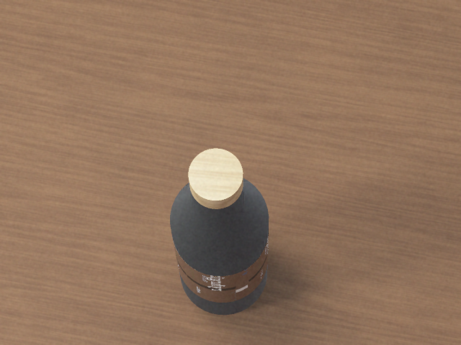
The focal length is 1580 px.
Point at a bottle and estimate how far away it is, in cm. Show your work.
Position in the image: (220, 235)
Opposite edges: (171, 231), (268, 231)
Size in pixels = 268 - 171 = 97 px
Actual size: about 5.8 cm
Depth = focal length * actual size / size in pixels = 1580 * 5.8 / 97 = 94.5 cm
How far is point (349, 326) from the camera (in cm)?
107.6
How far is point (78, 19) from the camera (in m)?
1.15
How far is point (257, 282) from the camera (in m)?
1.03
